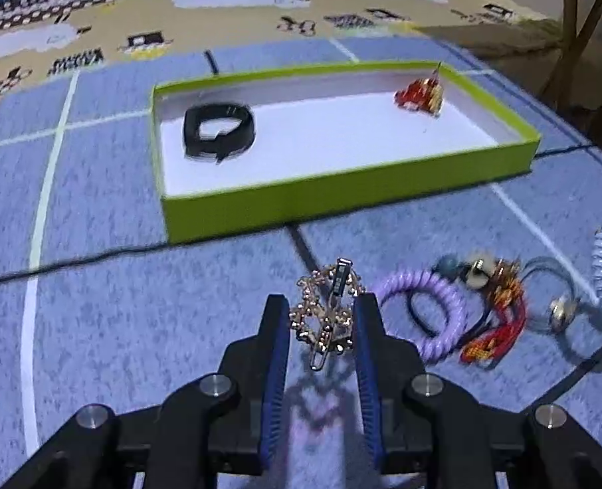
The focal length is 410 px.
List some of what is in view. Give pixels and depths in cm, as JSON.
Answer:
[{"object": "gold beaded clip", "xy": [325, 319], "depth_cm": 13.3}, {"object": "green tray", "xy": [345, 202], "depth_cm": 24.6}, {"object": "blue cloth", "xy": [113, 342], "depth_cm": 17.9}]

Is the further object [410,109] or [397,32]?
[397,32]

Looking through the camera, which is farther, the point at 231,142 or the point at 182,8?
the point at 182,8

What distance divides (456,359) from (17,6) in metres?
1.419

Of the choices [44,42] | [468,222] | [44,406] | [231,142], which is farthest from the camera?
[44,42]

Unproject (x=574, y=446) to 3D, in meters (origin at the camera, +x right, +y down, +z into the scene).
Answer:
(0.050, 0.039, 0.057)

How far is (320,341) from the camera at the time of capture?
0.129 meters

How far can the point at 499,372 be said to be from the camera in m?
0.176

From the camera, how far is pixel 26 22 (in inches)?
30.70

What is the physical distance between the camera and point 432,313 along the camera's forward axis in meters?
0.202

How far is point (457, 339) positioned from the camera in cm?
18.1

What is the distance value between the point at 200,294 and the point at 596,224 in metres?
0.283

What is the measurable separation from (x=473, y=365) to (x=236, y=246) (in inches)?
5.51

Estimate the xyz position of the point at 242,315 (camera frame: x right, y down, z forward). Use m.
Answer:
(-0.028, 0.035, 0.197)

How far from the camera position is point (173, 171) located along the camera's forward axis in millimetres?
271

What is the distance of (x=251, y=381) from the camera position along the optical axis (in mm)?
85

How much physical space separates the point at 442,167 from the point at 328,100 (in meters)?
0.144

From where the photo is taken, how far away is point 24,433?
0.452ft
